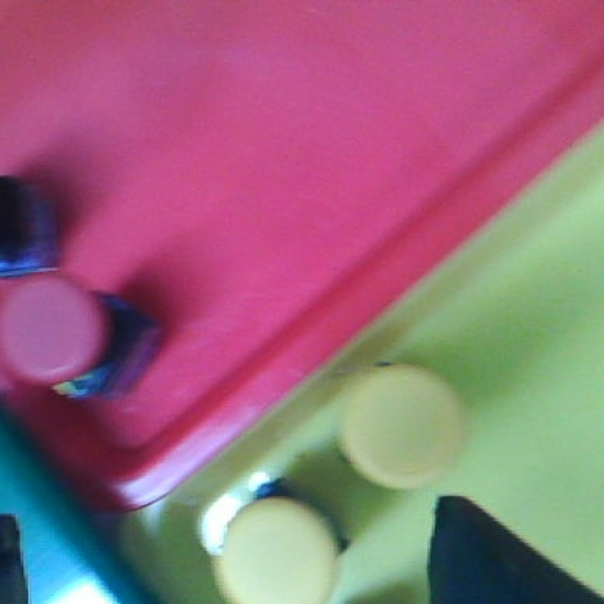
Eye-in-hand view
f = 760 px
i need the depth for the yellow button seen at column 402, row 415
(Unit: cm)
Answer: 23.6 centimeters.
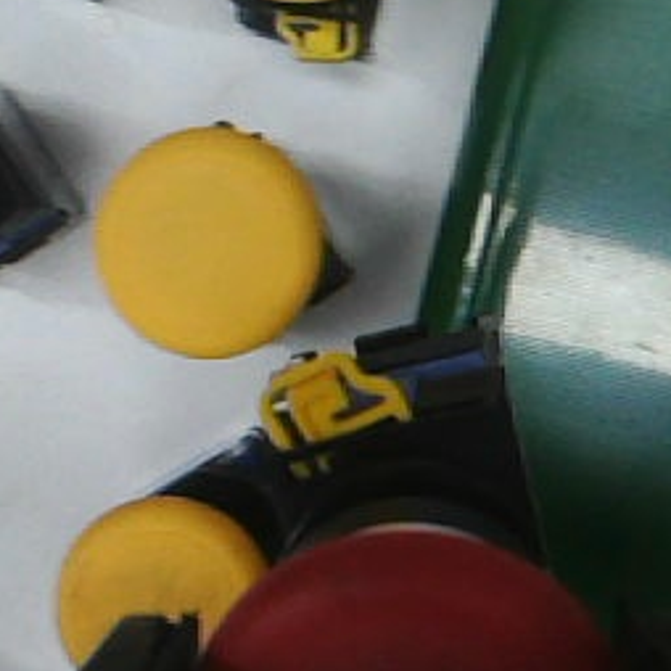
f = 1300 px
i need the depth for the orange-yellow mushroom-capped button seen at column 207, row 228
(Unit: cm)
Answer: 21.5 centimeters.
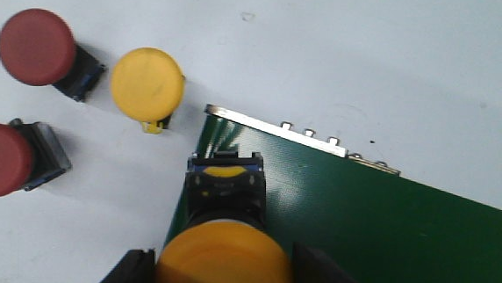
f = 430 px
i need the depth for the yellow button seen at column 224, row 273
(Unit: cm)
Answer: 11.3 centimeters.
